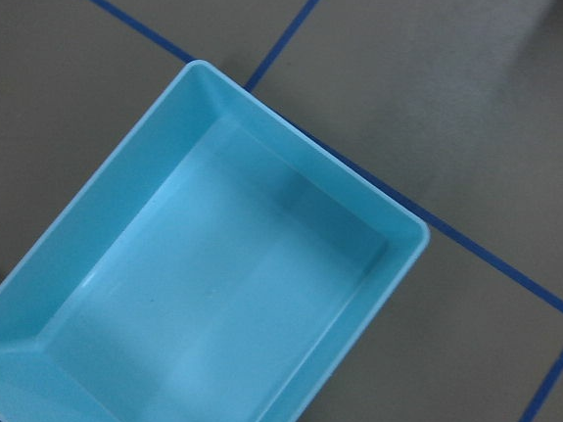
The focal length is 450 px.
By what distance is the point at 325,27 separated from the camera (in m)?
0.487

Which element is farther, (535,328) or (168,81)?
(168,81)

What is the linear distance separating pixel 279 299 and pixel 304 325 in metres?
0.035

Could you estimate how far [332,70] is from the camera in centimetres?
48.0

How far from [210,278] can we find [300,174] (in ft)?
0.454

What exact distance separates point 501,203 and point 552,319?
4.75 inches

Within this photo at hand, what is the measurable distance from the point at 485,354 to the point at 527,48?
12.54 inches

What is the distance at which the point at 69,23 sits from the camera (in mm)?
505

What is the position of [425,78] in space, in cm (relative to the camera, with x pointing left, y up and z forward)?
(-15.2, 13.9, 47.4)

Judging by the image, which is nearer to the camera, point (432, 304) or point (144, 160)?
point (144, 160)

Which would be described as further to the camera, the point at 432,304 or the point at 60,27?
the point at 60,27

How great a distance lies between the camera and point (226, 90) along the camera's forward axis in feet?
1.305

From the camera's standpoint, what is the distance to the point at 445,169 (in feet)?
1.506

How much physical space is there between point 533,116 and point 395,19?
0.176m

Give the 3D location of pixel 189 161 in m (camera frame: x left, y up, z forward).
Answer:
(0.096, 0.052, 0.470)

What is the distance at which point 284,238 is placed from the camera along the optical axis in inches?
17.82

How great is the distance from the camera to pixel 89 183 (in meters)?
0.367

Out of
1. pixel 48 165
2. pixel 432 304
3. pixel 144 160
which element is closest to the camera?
pixel 144 160

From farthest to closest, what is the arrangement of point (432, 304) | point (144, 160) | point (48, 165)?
1. point (48, 165)
2. point (432, 304)
3. point (144, 160)

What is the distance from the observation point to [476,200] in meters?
0.453

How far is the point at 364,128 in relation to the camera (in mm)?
469

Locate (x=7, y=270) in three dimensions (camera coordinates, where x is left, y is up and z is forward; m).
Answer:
(0.283, -0.062, 0.467)

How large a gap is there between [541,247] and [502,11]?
0.253 meters
